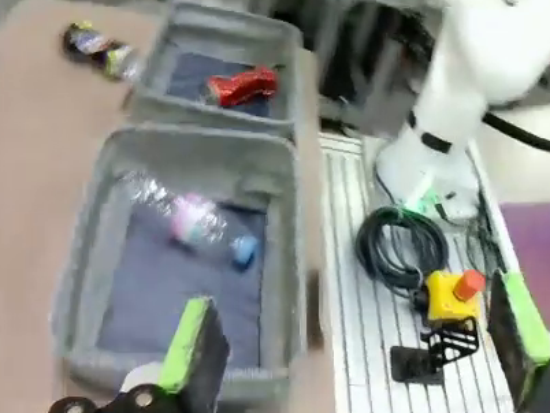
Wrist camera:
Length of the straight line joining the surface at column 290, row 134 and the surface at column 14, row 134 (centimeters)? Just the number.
38.5
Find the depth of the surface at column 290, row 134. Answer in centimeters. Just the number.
64.9
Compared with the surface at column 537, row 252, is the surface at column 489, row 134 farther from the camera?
yes
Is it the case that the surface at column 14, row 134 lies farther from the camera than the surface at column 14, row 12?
no
